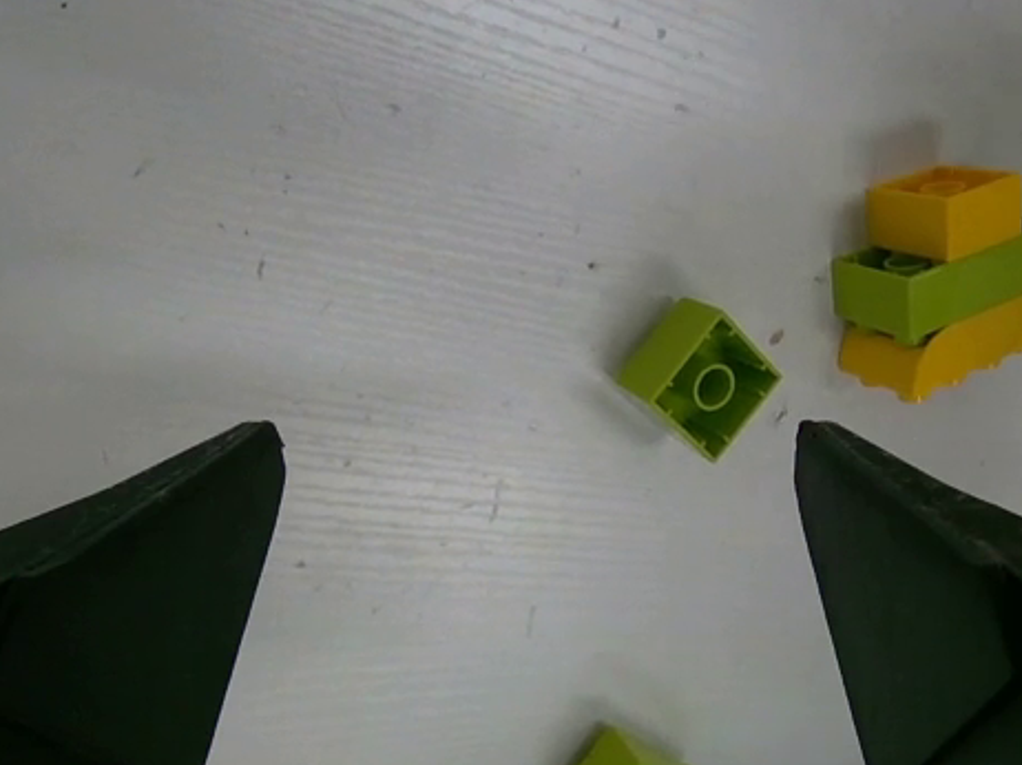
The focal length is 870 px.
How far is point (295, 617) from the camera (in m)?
0.220
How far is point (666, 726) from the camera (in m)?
0.291
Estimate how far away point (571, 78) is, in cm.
21.6
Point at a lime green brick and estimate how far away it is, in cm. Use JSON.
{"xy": [700, 372], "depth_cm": 23.1}
